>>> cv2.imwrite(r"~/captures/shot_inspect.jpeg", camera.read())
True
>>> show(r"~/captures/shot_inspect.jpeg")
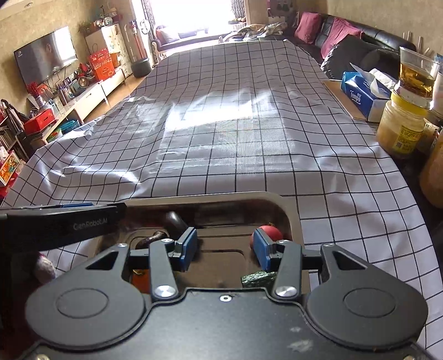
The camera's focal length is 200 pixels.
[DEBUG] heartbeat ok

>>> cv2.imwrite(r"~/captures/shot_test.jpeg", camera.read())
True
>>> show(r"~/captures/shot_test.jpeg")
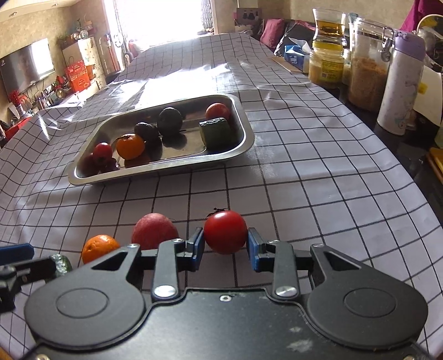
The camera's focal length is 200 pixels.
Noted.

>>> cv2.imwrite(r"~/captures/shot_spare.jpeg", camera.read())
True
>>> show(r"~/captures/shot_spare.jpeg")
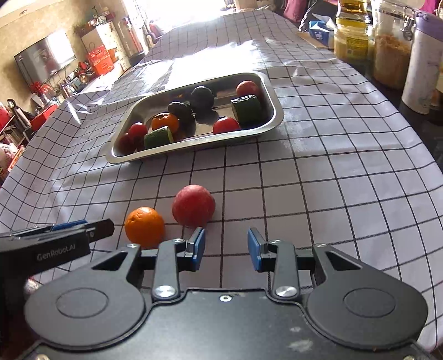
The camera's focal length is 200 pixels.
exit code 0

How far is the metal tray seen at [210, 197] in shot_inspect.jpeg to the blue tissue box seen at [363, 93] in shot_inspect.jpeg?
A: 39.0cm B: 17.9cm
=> A
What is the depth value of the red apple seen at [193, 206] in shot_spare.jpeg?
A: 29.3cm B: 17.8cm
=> B
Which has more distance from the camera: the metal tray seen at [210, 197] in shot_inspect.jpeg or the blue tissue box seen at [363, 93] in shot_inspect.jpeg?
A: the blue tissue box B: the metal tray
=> A
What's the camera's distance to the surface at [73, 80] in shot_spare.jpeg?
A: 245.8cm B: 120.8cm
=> A
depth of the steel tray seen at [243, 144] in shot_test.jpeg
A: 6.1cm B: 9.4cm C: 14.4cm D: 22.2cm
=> D
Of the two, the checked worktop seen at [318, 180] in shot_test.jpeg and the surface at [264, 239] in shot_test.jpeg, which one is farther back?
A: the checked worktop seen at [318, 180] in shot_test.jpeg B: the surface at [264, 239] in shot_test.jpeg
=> A
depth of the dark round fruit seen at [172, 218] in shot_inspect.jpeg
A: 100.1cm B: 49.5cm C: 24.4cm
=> C
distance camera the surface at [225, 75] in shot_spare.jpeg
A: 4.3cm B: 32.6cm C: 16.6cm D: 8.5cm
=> B
